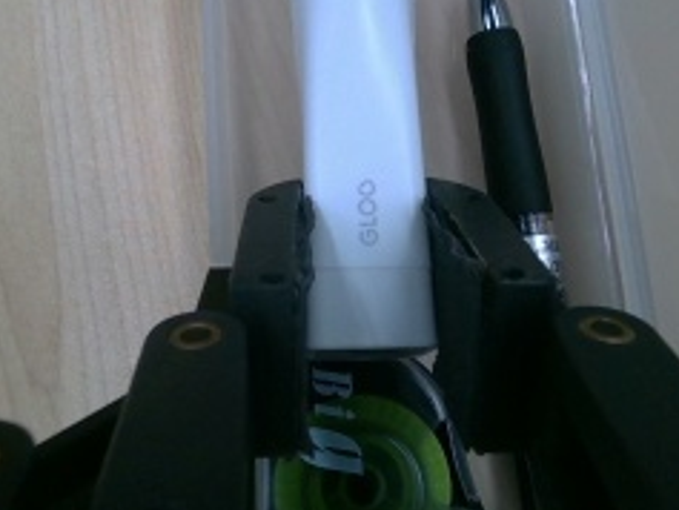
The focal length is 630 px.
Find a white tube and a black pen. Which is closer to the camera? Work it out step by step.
White tube: pixel (356, 101), depth ≈ 9.9 cm
Black pen: pixel (505, 124), depth ≈ 12.4 cm
Compare the depths: 9.9 < 12.4
Closer to the camera: white tube
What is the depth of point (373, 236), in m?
0.093
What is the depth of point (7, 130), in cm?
13.5
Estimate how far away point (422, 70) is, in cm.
13.7
